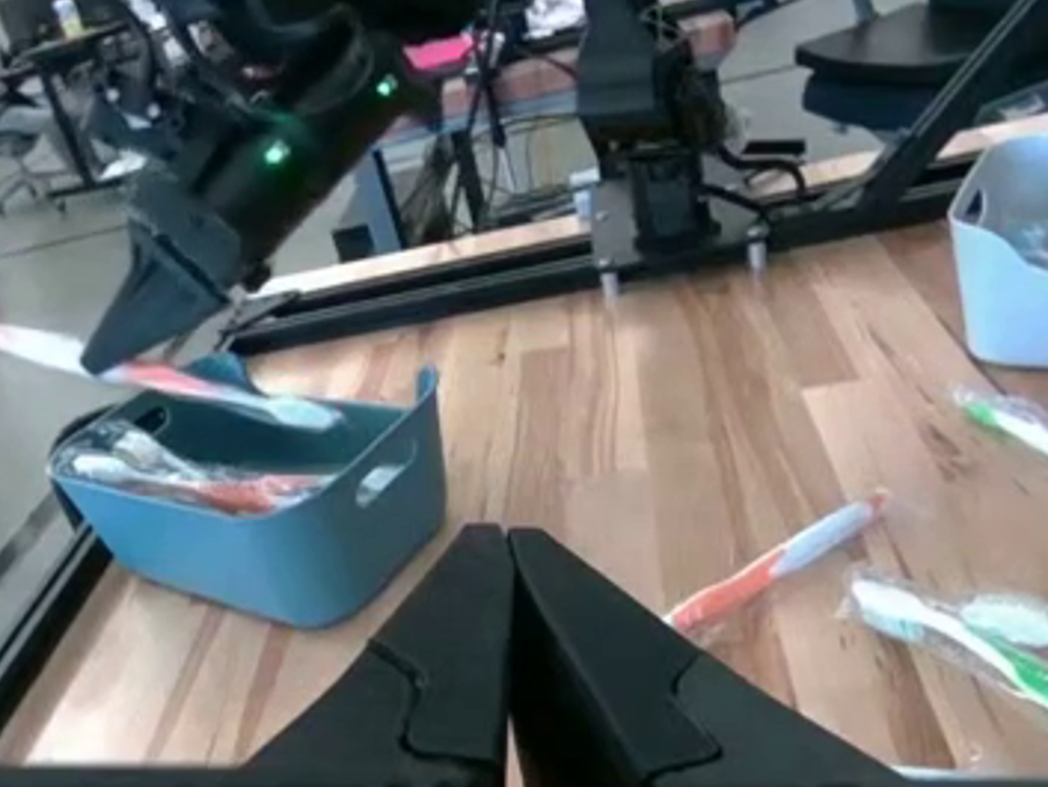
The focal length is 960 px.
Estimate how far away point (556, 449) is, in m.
0.56
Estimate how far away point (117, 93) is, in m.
0.43
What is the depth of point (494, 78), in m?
1.70
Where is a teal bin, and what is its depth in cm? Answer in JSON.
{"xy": [298, 565], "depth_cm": 44.3}
